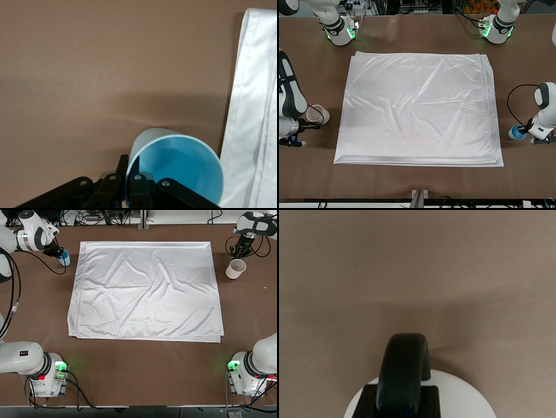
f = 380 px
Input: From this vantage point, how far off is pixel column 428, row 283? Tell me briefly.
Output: Approximately 19.3 cm.
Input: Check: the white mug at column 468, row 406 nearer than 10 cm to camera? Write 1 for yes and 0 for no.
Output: 0
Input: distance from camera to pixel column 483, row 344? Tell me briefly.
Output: The depth is 20.7 cm.
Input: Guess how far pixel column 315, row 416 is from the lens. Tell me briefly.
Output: Pixel column 315, row 416 sits about 24.0 cm away.
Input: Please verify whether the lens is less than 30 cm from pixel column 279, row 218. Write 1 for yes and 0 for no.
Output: 1
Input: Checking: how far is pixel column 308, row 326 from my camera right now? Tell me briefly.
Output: Its depth is about 21.0 cm.
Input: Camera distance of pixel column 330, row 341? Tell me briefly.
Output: The depth is 21.4 cm.
